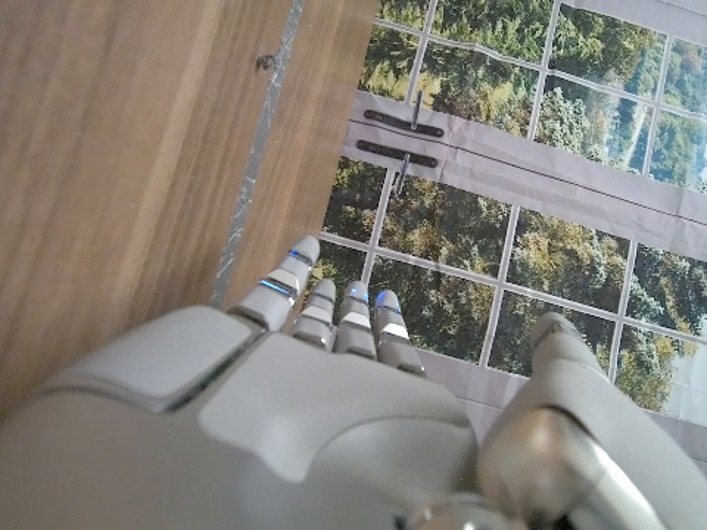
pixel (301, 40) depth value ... 27.2 centimetres
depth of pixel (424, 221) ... 48.7 centimetres
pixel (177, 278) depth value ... 18.8 centimetres
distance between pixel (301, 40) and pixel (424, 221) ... 28.1 centimetres
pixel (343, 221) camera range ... 50.1 centimetres
